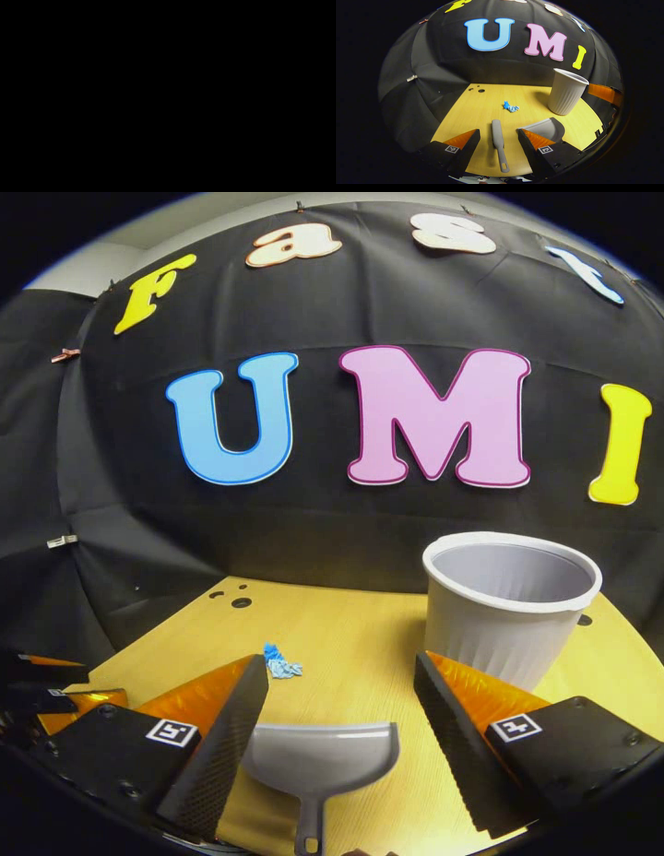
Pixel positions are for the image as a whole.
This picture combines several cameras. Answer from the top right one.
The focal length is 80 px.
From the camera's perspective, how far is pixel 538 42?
41.6 cm

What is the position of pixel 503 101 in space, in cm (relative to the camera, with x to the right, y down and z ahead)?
(2.0, 5.4, 51.7)

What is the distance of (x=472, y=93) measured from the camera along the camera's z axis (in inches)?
23.34

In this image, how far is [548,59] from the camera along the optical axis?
49.5 centimetres

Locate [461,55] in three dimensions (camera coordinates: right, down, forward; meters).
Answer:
(-0.278, -0.309, 0.486)

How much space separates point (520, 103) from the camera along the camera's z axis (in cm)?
49.5

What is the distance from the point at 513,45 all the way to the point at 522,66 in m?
0.19

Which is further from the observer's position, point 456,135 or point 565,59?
point 565,59

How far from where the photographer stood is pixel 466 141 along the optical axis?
9.2 centimetres

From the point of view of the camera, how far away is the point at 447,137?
0.776 ft

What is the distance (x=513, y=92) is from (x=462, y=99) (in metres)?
0.38

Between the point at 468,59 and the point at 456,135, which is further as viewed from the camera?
the point at 468,59

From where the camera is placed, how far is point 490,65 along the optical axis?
565 mm

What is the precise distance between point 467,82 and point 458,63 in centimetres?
21.1

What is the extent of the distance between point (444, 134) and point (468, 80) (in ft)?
1.73

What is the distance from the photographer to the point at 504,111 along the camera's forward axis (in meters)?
0.42

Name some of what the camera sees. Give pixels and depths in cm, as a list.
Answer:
- dustpan (545,127): 30.6 cm
- broom (498,138): 23.1 cm
- ribbed bin (566,92): 29.7 cm
- counter (469,112): 40.0 cm
